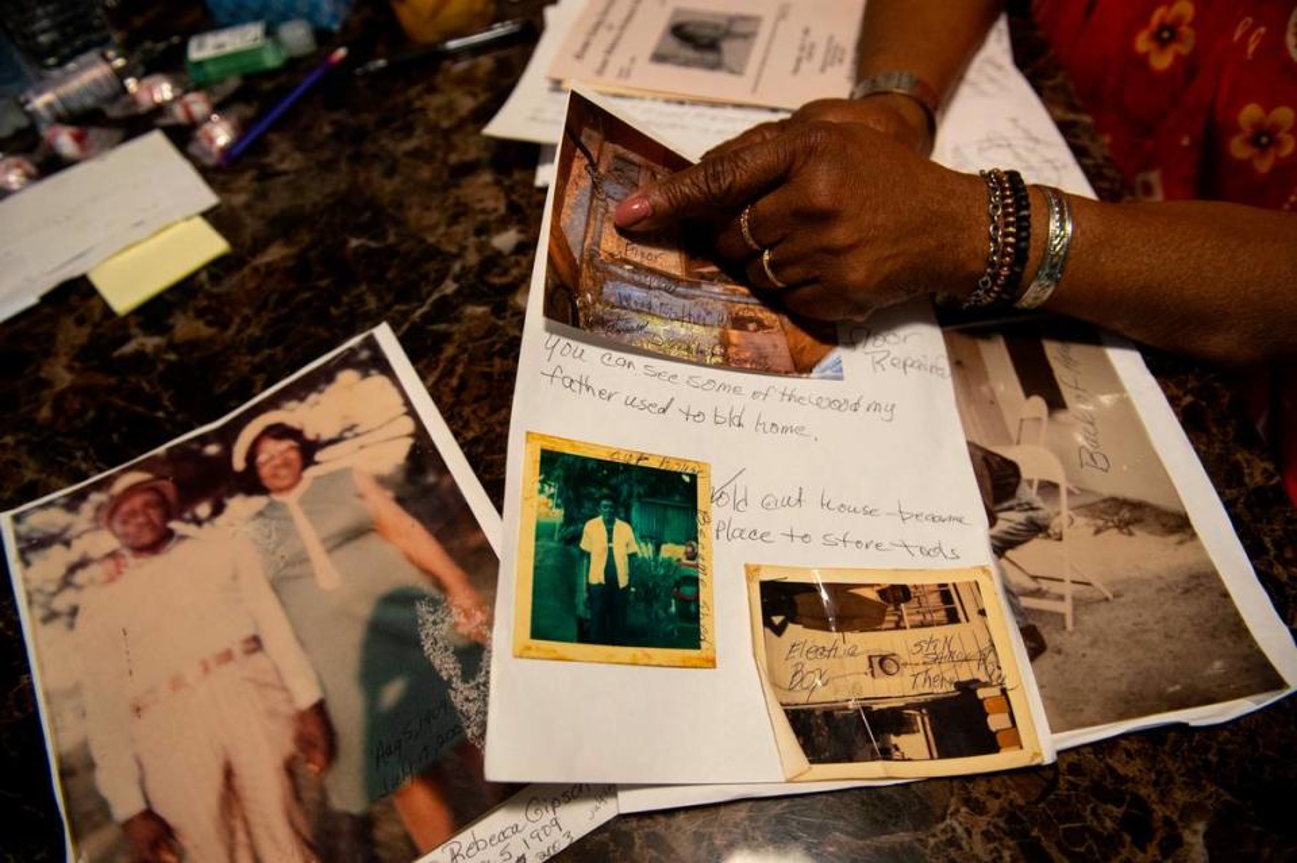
Query: Could you work out the distance between the spot at 746,420 and the handwritten note at pixel 762,512 in inches? Tell me briefly.
Result: Estimated: 1.6 inches.
Query: Depth estimate for the yellow sticky note at pixel 157,262, please. In inches, please. Tell me briefly.
Result: 15.4 inches or so.
Query: Can you see whether the handwritten note at pixel 762,512 or the pen at pixel 451,46 is farther from the camera? Tell me briefly.
Result: I think the pen.
Query: Where along the depth axis is the beaded bracelet at pixel 1022,237, counting from the camera in inches? Tell me briefly.
Result: Roughly 13.0 inches from the viewpoint.
Query: When you look at this photo, can you tell me which of the two, the spot at 300,680 or the pencil at pixel 281,107, is positioned farther away from the camera that took it? Tell me briefly.
Result: the pencil at pixel 281,107
Query: For my depth test, please say which of the spot at 1243,465 and the spot at 642,611 is the farther object. Tell me briefly.
Result: The spot at 1243,465, I'd say.
Query: Is the gap between the camera and the spot at 746,420 smaller than 20 inches? (Y/N)
Result: Y
